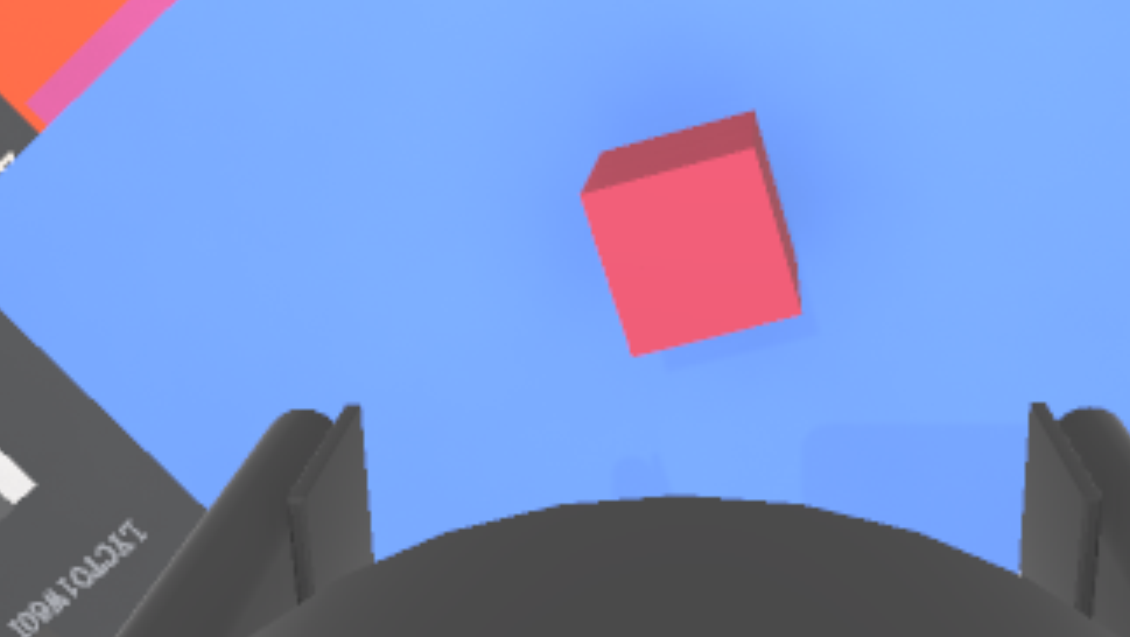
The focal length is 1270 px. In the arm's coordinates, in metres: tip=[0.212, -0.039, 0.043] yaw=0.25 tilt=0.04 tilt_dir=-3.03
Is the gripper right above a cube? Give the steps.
Cube: at (690, 236)
Where the gripper would land: (721, 192)
Error right in the picture ~ -0.005 m
Error up in the picture ~ -0.009 m
Picture right, in the arm's axes = (cos(yaw), sin(yaw)) = (cos(0.25), sin(0.25)) = (0.969, 0.247)
Picture up, in the arm's axes = (-sin(yaw), cos(yaw)) = (-0.247, 0.969)
Move = error right * picture right + error up * picture up = -0.005 * (0.969, 0.247) + (-0.009) * (-0.247, 0.969) = (-0.003, -0.010) m
New position = tip + move = (0.212, -0.039) + (-0.003, -0.010) = (0.209, -0.049) m
Distance to move = sqrt((-0.003)**2 + (-0.010)**2) = 0.010 m
Lined up (within 0.02 m)? 0.010 < 0.02, so yes
